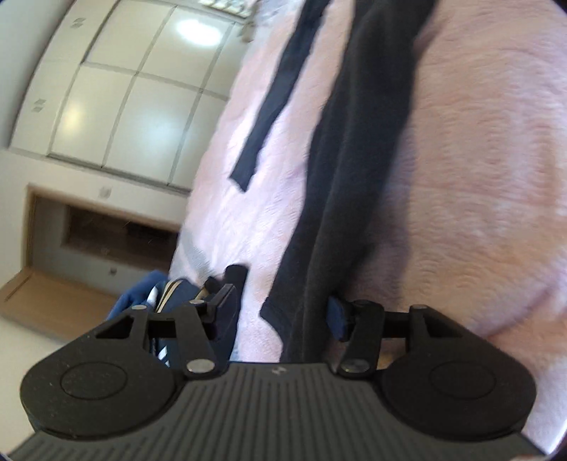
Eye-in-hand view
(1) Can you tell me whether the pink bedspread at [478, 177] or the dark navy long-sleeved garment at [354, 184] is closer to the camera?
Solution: The pink bedspread
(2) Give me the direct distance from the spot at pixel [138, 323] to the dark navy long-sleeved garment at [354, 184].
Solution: Approx. 12.5 cm
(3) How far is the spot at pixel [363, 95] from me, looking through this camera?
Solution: Approx. 14.4 cm
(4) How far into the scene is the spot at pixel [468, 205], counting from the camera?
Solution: Approx. 10.2 cm
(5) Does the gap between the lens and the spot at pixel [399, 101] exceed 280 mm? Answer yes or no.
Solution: No
